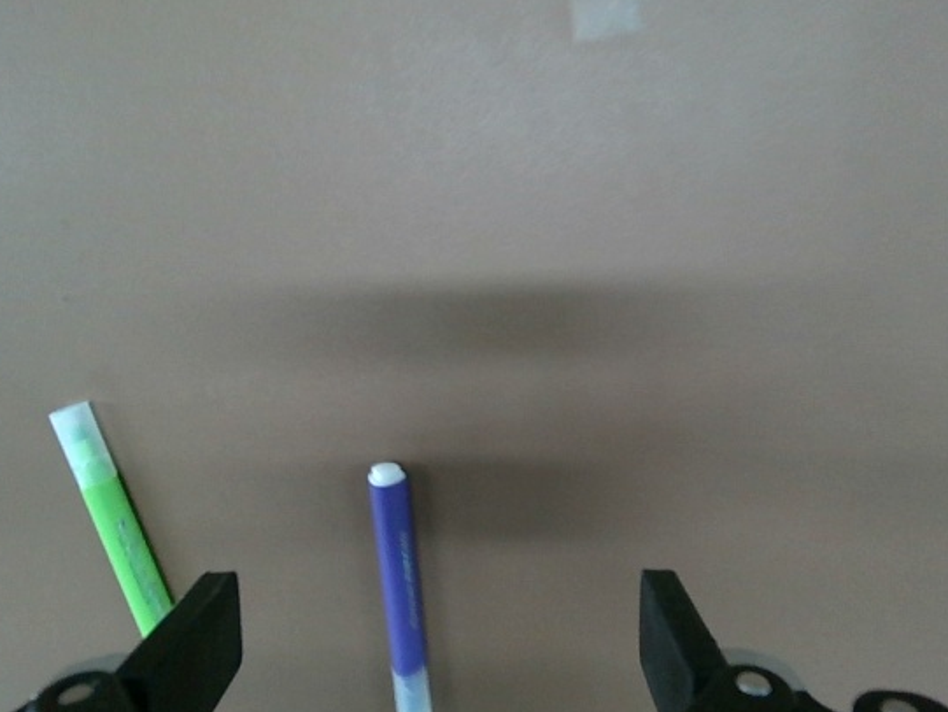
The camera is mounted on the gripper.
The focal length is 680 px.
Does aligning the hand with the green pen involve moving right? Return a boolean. False
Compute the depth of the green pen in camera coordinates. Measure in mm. 294 mm
